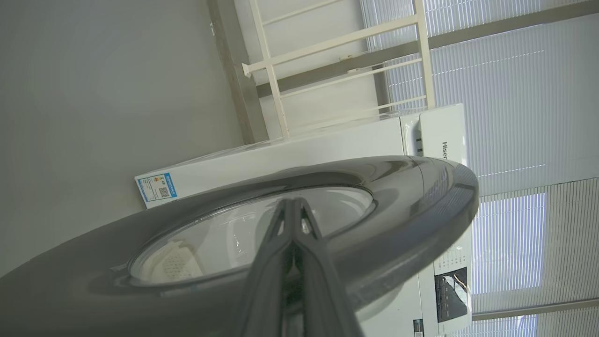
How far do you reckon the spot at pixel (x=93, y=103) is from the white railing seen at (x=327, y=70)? 87.5 centimetres
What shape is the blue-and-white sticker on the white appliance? Roughly rectangular
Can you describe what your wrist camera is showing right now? My gripper is in front of the open round door of a white front-loading washing machine, with a white metal rack and window blinds behind it, all seen tilted sideways.
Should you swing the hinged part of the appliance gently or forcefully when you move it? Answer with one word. Gently
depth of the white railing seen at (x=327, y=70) 106.0 centimetres
